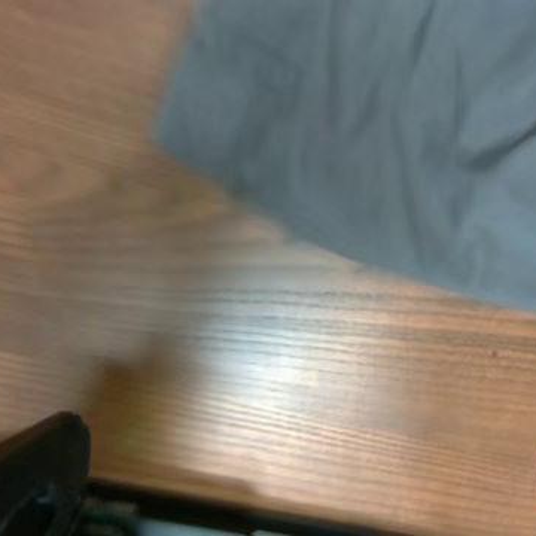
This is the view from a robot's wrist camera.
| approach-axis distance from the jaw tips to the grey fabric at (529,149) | 0.18 m |
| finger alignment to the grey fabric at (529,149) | 0.11 m to the right, then 0.02 m up |
